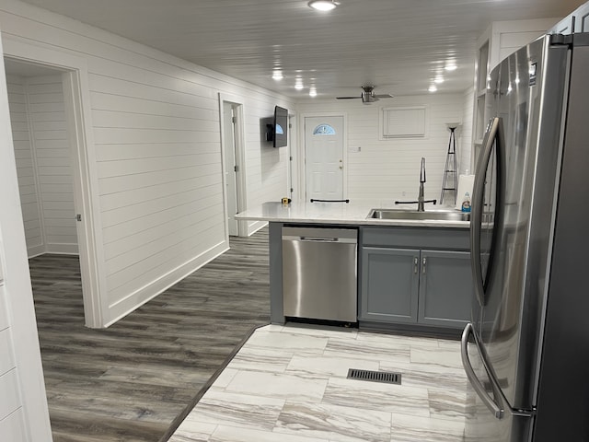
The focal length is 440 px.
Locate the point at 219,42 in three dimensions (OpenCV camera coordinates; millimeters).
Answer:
(-681, -1617, 4031)

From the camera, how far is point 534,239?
4.19ft

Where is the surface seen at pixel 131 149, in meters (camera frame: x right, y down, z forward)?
(-1.48, -0.65, 4.03)

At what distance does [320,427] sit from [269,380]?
56 centimetres

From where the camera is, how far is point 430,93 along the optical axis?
8719 millimetres

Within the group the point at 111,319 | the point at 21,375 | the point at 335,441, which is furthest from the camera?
the point at 111,319

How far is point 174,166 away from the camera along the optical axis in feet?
15.7

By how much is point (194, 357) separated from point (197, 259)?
2335mm

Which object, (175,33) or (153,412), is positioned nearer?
(153,412)

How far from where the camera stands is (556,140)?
1222 mm

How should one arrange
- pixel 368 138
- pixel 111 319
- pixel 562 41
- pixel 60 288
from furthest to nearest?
pixel 368 138, pixel 60 288, pixel 111 319, pixel 562 41

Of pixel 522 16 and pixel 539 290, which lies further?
pixel 522 16

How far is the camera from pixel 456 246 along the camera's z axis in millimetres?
3176

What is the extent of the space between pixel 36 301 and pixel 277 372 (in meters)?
2.80

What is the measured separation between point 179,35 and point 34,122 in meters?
3.25

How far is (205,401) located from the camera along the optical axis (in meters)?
2.60

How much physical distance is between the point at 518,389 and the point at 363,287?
208 cm

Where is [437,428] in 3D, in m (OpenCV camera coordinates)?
(0.74, 1.08, 2.31)

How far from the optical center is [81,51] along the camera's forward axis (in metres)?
3.40

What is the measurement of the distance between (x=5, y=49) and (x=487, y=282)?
303cm

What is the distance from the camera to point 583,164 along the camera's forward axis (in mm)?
1212

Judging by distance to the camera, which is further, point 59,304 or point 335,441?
point 59,304

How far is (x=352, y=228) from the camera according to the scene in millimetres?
3387
